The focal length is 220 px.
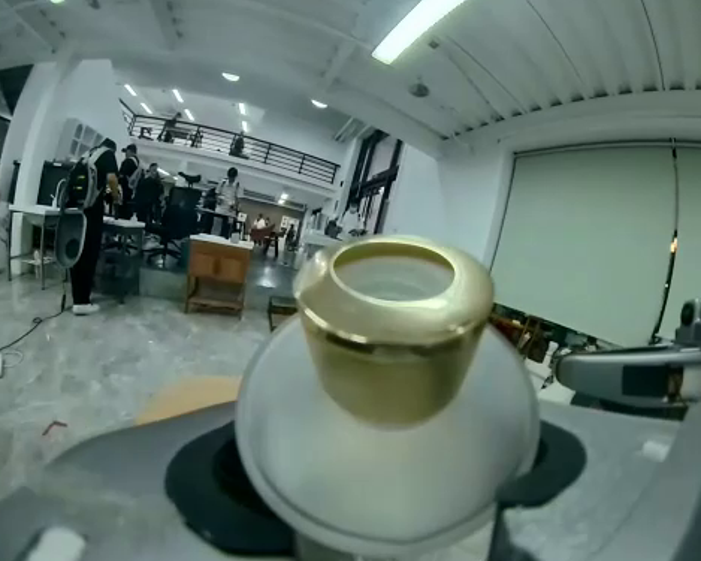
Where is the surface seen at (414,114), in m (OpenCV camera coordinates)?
(0.743, -2.045, 2.310)

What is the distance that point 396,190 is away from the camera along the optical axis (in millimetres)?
3682

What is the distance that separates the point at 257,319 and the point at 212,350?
0.759 metres

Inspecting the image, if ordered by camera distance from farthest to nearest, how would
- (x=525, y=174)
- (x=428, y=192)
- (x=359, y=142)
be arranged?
(x=359, y=142), (x=428, y=192), (x=525, y=174)

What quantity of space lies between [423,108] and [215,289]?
3.098 metres

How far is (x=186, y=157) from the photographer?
5.340 meters

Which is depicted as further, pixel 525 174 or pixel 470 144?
pixel 470 144

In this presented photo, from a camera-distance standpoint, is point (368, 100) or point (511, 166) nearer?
point (511, 166)

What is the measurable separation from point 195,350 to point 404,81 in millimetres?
3037

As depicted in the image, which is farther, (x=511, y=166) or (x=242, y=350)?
(x=511, y=166)

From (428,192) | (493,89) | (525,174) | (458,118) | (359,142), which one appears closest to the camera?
(493,89)

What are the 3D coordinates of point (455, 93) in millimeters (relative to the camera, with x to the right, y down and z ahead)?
(1006, -1900, 1723)

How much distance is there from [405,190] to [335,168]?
11.589 ft

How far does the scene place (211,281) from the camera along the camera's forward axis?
7.500ft

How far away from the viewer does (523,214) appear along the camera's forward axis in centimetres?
184.5

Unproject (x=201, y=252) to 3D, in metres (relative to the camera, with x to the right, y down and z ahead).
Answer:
(-1.376, -0.253, 1.903)

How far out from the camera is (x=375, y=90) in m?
2.064

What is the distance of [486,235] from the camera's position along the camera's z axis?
6.819ft

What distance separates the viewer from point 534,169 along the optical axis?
172.7 cm

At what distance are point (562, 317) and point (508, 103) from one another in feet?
6.969

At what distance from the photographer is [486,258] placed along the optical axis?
211.3cm

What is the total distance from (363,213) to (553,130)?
13.909ft

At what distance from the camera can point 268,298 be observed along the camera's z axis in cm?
255.0
